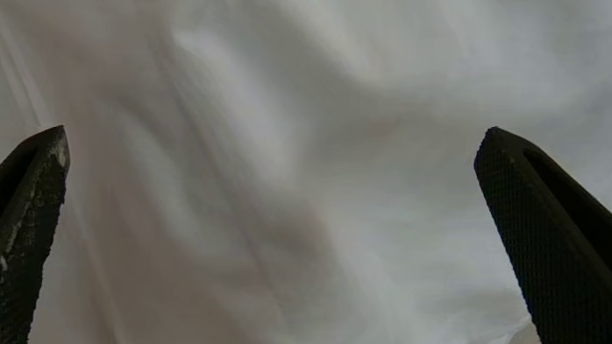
What is the depth value of the spot at pixel (125, 52)? (Unit: m) No need to be exact.
0.11
What is the depth value of the spot at pixel (80, 164)? (Unit: m) No need to be exact.
0.13
What is the depth value of the spot at pixel (310, 231)? (Unit: m) No need to be exact.
0.15
What is the depth value of the spot at pixel (212, 8)? (Unit: m) No need to be exact.
0.12
What is the depth value of the spot at pixel (152, 138)? (Unit: m) No need to be exact.
0.12
What is the depth value of the spot at pixel (421, 298)? (Unit: m) No need to be exact.
0.19
Tell me the distance from the camera to the spot at pixel (518, 22). (Unit: m) No need to be exact.
0.16
how far between the spot at pixel (421, 298) and the spot at pixel (212, 8)
(Unit: m) No need to be exact.
0.12
